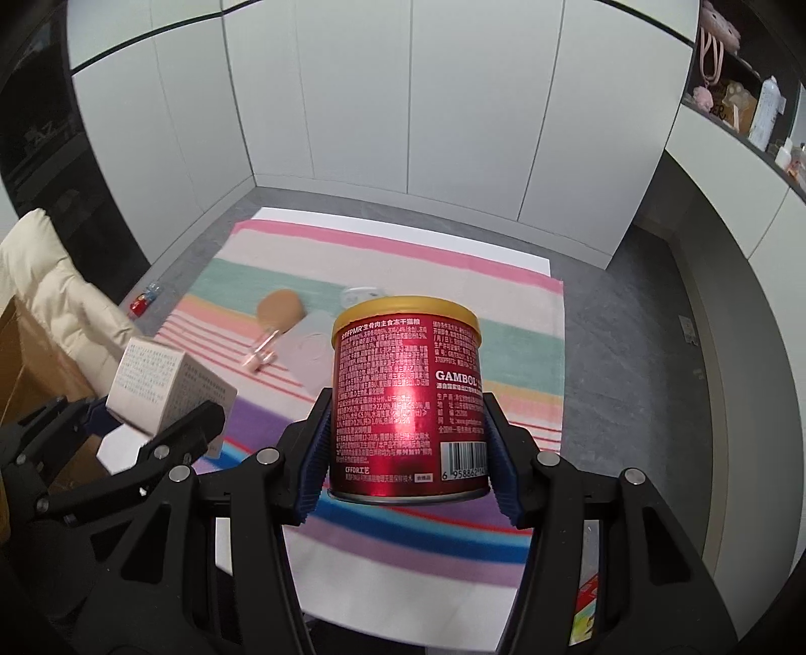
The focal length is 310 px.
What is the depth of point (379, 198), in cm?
131.1
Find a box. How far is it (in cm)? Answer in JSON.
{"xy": [160, 383], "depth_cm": 10.4}
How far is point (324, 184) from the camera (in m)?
1.352
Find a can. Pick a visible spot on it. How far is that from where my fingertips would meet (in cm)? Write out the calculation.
Where the fingertips would meet: at (406, 402), depth ≈ 12.9 cm
Can: at (409, 442), depth ≈ 7.9 cm
Forward = object depth − fingertip depth = 7.9 − 12.9 = -5.0 cm
Right of the fingertips ≈ 0.0 cm
Down from the fingertips ≈ -0.3 cm
Straight-line distance = √(forward² + right² + down²) = √((-5.0)² + 0.0² + (-0.3)²) = 5.0 cm
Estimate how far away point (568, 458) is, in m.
0.692
